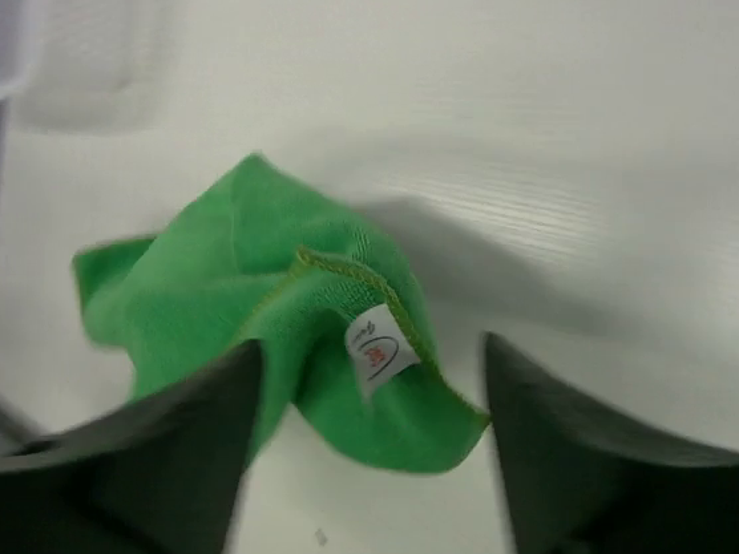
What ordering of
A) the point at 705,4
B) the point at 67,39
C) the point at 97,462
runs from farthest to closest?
the point at 67,39
the point at 705,4
the point at 97,462

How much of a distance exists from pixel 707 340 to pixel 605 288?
0.057 metres

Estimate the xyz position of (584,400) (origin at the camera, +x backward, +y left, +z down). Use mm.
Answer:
(-94, -39, 23)

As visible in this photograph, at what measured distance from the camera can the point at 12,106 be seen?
61.1cm

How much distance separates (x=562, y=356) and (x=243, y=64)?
0.335 meters

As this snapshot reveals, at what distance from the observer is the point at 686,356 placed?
0.879ft

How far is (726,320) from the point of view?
259 mm

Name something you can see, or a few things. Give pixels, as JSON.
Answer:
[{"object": "green towel", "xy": [229, 315]}]

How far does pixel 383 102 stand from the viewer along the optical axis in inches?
14.35

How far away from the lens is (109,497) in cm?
6.9

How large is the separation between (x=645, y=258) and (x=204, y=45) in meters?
0.391

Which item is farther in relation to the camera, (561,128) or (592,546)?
(561,128)

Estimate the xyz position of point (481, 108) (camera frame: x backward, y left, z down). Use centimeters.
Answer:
(-32.8, -7.1, -10.6)

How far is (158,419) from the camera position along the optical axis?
89 millimetres

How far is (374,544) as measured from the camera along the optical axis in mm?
367

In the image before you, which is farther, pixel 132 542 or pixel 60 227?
pixel 60 227

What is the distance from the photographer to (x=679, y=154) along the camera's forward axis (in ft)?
0.888

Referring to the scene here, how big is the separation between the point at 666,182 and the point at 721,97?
0.049m
